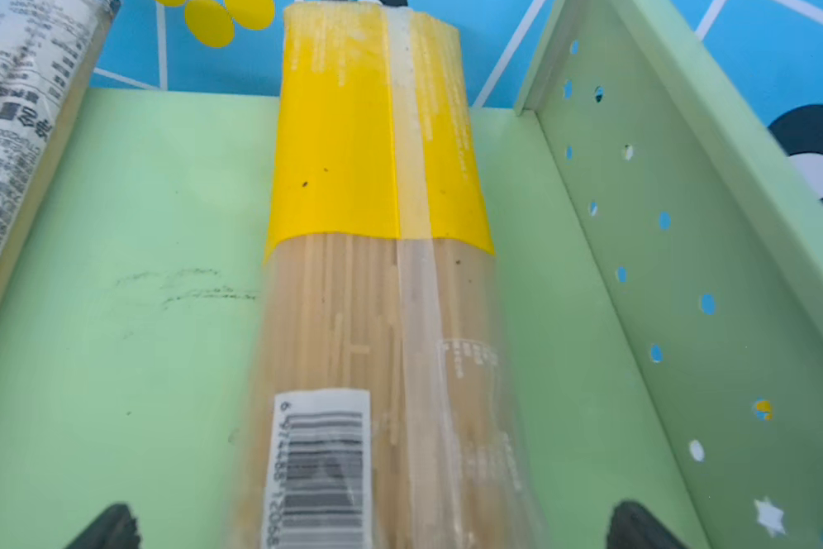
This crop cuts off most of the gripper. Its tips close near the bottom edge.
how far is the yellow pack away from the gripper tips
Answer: The fingertips are 5.3 centimetres from the yellow pack.
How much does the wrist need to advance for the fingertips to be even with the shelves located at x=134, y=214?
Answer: 11.6 centimetres more.
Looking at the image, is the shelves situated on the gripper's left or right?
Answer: Left, that's it.
